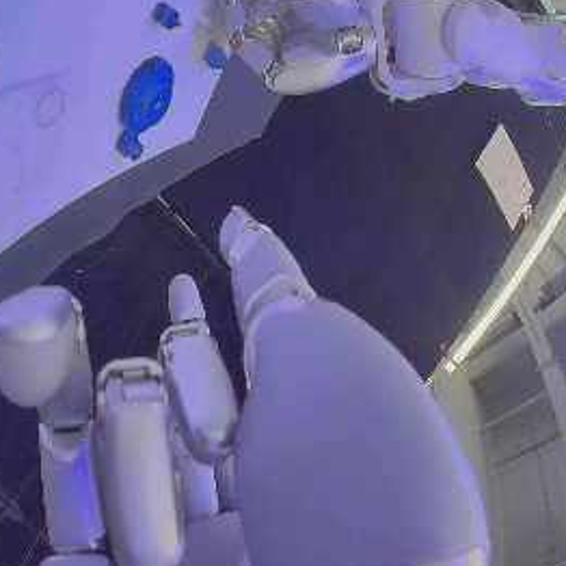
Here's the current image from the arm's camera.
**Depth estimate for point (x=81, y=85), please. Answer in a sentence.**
From where the picture was taken, point (x=81, y=85) is about 6.3 in away.

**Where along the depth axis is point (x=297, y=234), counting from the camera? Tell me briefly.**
Point (x=297, y=234) is at a depth of 42.9 in.

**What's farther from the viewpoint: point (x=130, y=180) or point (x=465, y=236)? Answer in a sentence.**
Comparing point (x=465, y=236) and point (x=130, y=180), the more distant object is point (x=465, y=236).

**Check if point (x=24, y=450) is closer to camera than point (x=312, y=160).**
Yes.

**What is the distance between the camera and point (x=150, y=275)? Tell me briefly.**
The depth at point (x=150, y=275) is 35.6 in.

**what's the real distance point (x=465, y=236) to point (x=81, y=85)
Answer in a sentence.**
Point (x=81, y=85) lies at a distance from point (x=465, y=236) of about 49.4 in.

